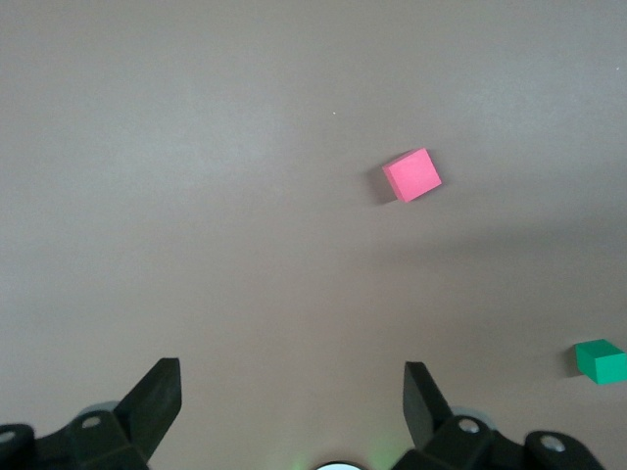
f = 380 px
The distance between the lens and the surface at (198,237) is 64 cm.
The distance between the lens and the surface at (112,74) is 59 cm.
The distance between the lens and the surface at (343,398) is 69 cm.
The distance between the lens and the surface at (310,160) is 61 cm.
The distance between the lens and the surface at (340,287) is 65 cm.
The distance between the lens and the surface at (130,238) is 65 cm.
